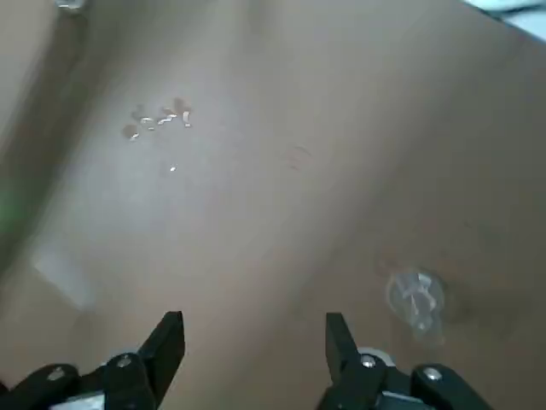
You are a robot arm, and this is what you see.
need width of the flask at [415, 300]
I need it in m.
Probably around 0.081 meters.

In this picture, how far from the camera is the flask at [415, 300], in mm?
Maybe 527 millimeters.

